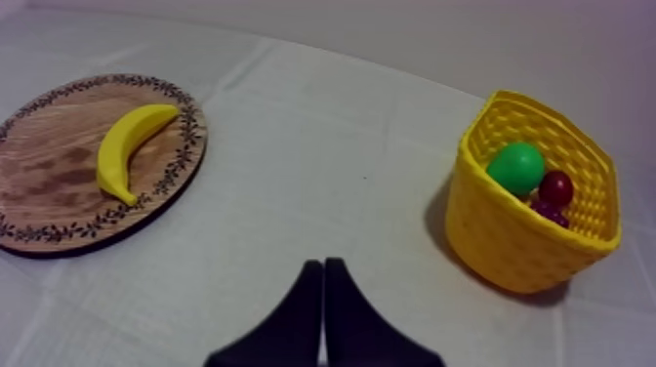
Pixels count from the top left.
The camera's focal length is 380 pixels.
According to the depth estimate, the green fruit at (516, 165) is 0.407 m from the camera.
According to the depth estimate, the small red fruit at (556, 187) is 0.391 m from the camera.
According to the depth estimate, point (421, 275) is 0.329 m from the camera.
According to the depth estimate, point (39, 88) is 0.425 m from the camera.
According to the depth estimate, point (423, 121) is 0.514 m from the camera.
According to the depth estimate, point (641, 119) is 0.559 m from the camera.
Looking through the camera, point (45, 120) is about 0.377 m away.
